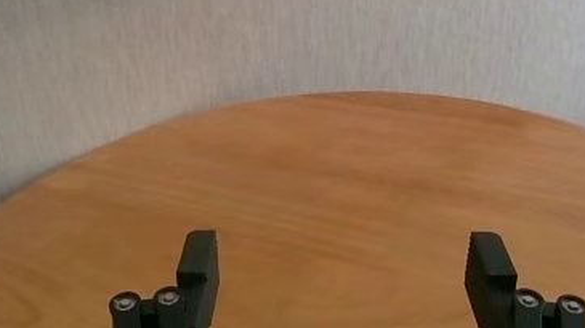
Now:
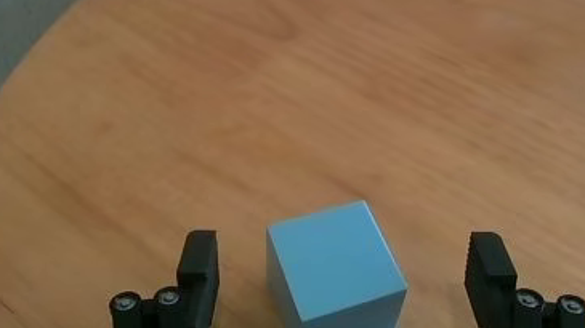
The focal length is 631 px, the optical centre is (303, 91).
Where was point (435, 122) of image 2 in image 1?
out of view
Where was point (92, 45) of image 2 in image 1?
out of view
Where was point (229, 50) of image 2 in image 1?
out of view
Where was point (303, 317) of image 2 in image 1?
out of view
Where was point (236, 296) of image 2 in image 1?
out of view
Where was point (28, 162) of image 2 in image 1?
out of view
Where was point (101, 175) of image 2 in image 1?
out of view
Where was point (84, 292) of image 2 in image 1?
out of view
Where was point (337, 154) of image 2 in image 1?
out of view
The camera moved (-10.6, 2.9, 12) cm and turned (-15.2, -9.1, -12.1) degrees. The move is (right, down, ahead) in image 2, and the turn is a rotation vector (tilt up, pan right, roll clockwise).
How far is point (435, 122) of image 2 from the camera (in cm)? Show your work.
Same point in image 1: out of view, so can't triangulate
Depth ≈ 25.1 cm
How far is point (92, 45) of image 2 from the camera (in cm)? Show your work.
Same point in image 1: out of view, so can't triangulate
Depth ≈ 28.0 cm
